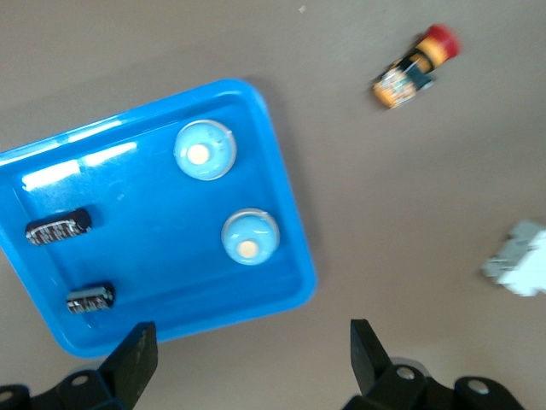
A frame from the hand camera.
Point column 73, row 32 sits 33 cm from the camera.
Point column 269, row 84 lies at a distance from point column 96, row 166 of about 21 cm.
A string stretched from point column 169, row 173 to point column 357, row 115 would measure 22 cm.
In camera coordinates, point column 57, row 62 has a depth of 34 cm.
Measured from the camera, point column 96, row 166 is 37 cm away.
